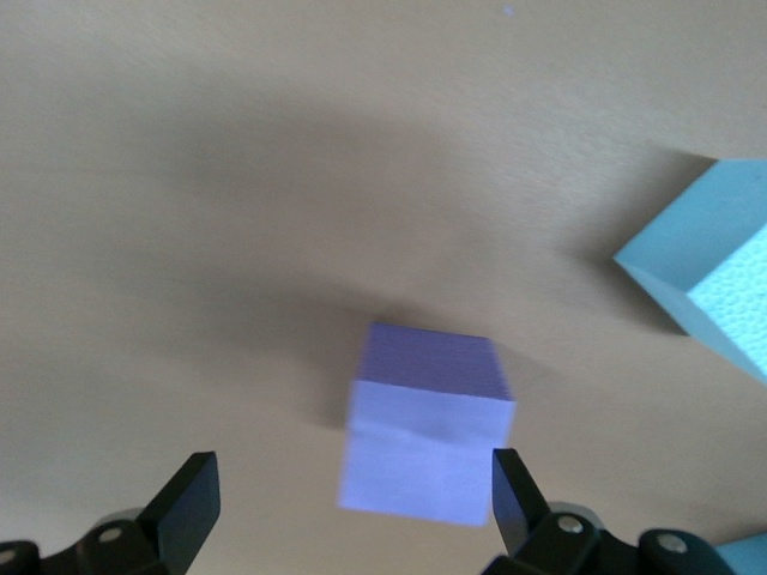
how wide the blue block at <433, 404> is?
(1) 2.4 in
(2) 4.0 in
(1)
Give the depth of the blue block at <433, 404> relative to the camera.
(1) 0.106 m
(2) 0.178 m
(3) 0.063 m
(2)
